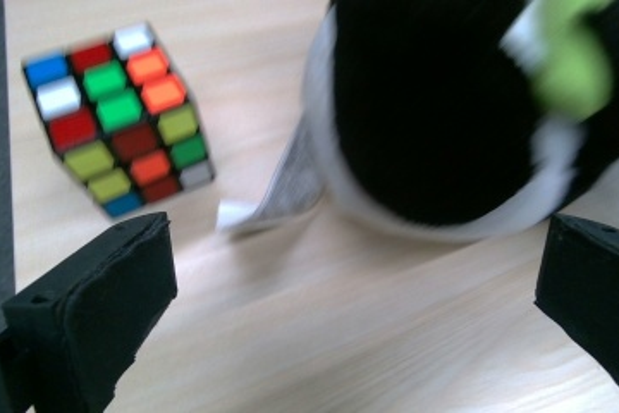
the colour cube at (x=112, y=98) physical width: 5.4 centimetres.
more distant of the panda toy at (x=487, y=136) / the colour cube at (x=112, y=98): The colour cube.
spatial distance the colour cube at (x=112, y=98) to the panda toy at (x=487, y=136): 14.2 centimetres.
